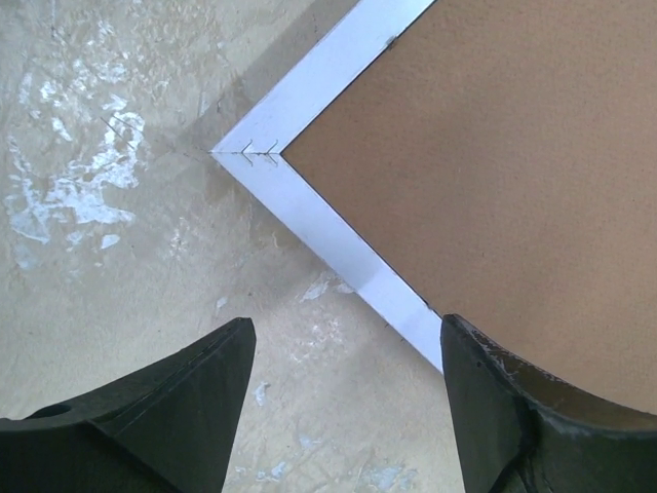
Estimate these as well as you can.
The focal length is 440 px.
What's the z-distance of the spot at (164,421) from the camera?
Its depth is about 0.084 metres.
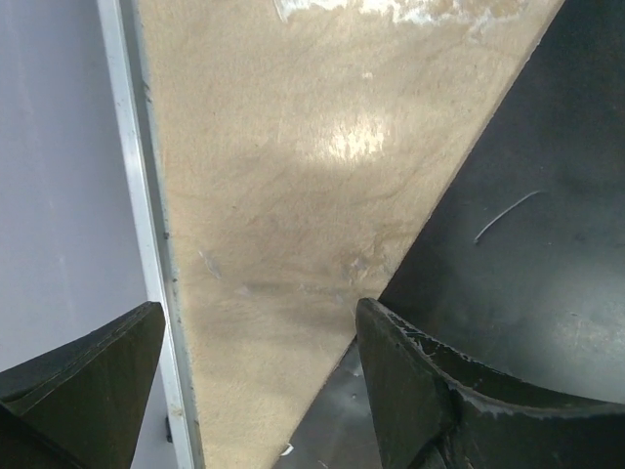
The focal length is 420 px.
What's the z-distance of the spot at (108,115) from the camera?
Its depth is about 0.176 metres.
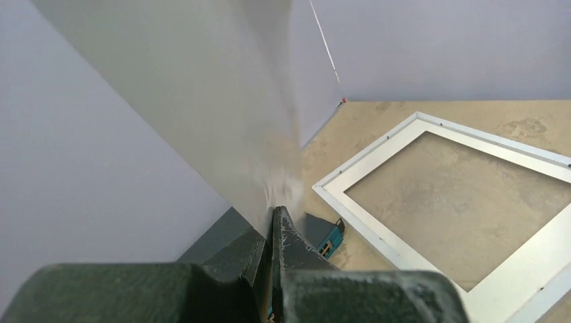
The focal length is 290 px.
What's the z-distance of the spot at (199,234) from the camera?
Its depth is about 0.696 metres.
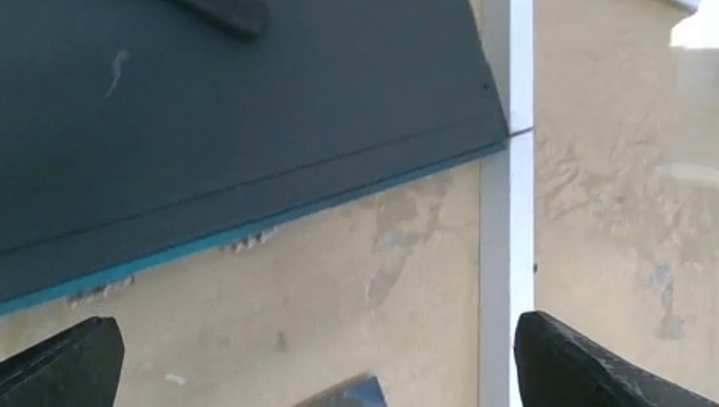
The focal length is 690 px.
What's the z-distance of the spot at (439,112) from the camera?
Its depth is about 0.334 metres.
